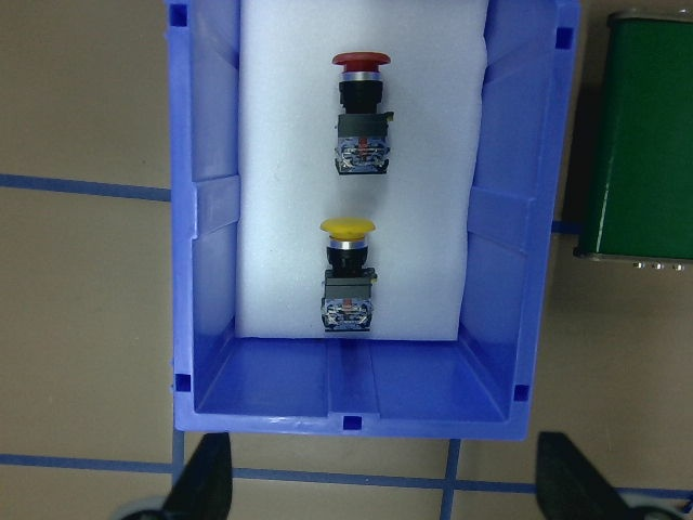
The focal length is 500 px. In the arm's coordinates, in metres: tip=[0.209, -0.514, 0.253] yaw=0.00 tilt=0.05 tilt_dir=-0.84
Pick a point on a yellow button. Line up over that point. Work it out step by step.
Yellow button: pixel (349, 276)
Going straight down, the gripper lands at: (360, 303)
Gap right in the image ≈ -0.008 m
Gap up in the image ≈ 0.019 m
Image right, in the arm's axes = (cos(yaw), sin(yaw)) = (cos(0.00), sin(0.00)) = (1.000, 0.000)
Image up, in the arm's axes = (-sin(yaw), cos(yaw)) = (0.000, 1.000)
Move = gap right × image right + gap up × image up = -0.008 × (1.000, 0.000) + 0.019 × (0.000, 1.000) = (-0.008, 0.019) m
New position = tip + move = (0.209, -0.514) + (-0.008, 0.019) = (0.201, -0.495) m
Distance to move = √((-0.008)² + 0.019²) = 0.021 m
Lined up before the move (within 0.02 m)? 0.021 ≥ 0.02, so no
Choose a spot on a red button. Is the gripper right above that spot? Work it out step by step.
Red button: pixel (360, 114)
Going straight down, the gripper lands at: (360, 303)
Gap right in the image ≈ 0.001 m
Gap up in the image ≈ 0.128 m
Image right, in the arm's axes = (cos(yaw), sin(yaw)) = (cos(0.00), sin(0.00)) = (1.000, 0.000)
Image up, in the arm's axes = (-sin(yaw), cos(yaw)) = (0.000, 1.000)
Move = gap right × image right + gap up × image up = 0.001 × (1.000, 0.000) + 0.128 × (0.000, 1.000) = (0.001, 0.128) m
New position = tip + move = (0.209, -0.514) + (0.001, 0.128) = (0.210, -0.386) m
Distance to move = √(0.001² + 0.128²) = 0.128 m
Lined up (within 0.02 m)? 0.128 ≥ 0.02, so no
